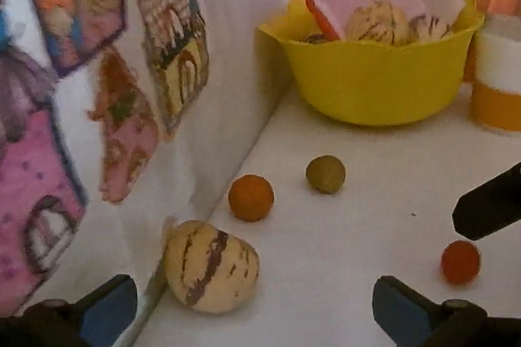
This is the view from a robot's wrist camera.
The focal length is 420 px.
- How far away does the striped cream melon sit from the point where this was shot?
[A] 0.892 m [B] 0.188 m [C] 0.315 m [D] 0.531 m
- B
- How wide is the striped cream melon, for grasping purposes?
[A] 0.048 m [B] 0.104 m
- A
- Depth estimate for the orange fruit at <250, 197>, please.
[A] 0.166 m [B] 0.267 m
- B
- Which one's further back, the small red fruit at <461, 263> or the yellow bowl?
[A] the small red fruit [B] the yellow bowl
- B
